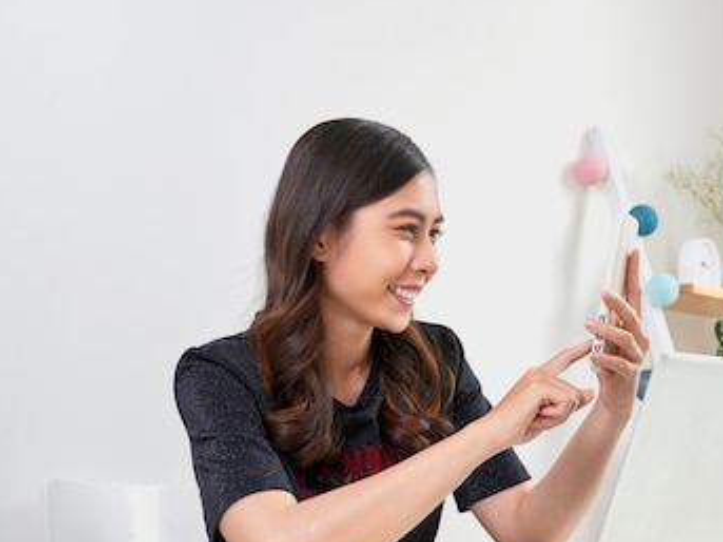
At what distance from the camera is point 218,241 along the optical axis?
2.18m

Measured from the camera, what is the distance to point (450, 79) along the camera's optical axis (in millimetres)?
2628

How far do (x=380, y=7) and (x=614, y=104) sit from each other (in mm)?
795

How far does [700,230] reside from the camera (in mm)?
3307

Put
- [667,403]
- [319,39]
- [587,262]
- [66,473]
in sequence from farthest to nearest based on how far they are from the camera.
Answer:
[587,262]
[319,39]
[66,473]
[667,403]

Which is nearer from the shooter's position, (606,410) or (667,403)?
(667,403)

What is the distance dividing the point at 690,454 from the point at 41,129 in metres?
1.22

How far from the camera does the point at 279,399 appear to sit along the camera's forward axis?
5.06 feet

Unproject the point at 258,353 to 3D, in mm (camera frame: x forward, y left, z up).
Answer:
(1558, 121, -97)

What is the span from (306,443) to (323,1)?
112 centimetres

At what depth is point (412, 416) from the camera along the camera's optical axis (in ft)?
5.51

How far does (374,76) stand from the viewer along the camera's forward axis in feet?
8.12

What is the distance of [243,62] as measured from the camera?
226 centimetres

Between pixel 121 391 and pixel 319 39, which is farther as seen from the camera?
pixel 319 39

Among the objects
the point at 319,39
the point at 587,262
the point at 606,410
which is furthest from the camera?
the point at 587,262

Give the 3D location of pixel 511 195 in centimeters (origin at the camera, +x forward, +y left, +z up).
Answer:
(274, -31, 16)

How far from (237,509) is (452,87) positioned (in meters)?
1.49

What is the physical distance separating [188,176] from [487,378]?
2.64 feet

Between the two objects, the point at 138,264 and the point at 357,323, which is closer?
the point at 357,323

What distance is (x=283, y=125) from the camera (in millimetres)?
2298

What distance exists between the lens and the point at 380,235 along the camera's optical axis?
1626 mm

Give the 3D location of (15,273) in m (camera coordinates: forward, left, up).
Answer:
(1.92, 0.49, 0.00)

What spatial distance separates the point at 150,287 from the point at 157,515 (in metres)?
0.41
